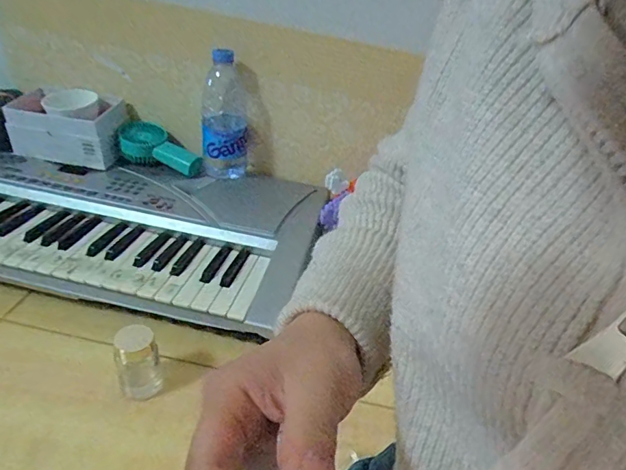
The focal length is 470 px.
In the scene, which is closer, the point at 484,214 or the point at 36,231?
the point at 484,214

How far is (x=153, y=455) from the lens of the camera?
0.477 meters

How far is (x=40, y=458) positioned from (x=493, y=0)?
21.12 inches

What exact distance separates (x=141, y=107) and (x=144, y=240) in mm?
275

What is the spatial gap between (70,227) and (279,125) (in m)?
0.354

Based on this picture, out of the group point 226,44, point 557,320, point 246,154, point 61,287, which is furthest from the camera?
point 246,154

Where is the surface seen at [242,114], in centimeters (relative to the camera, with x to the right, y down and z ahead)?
(-11.3, -19.4, 76.0)

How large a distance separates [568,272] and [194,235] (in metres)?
0.590

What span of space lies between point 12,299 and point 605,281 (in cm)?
67.1

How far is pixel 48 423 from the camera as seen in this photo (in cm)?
49.1

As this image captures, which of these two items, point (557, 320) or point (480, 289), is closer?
point (557, 320)

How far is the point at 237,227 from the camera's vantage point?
0.674 metres

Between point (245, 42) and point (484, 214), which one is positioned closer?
point (484, 214)

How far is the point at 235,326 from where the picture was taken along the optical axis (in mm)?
558

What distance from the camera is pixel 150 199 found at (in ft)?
2.358

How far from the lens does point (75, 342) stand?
57.1cm

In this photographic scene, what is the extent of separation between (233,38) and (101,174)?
301mm

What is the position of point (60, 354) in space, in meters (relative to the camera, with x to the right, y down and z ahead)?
(-0.299, 0.141, 0.557)

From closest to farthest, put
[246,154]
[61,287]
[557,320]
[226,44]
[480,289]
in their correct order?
[557,320] < [480,289] < [61,287] < [226,44] < [246,154]

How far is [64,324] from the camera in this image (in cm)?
58.6

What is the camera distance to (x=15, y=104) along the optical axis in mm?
739

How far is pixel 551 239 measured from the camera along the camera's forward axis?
14.6 cm

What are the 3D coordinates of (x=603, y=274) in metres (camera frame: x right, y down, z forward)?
(0.078, 0.011, 0.127)
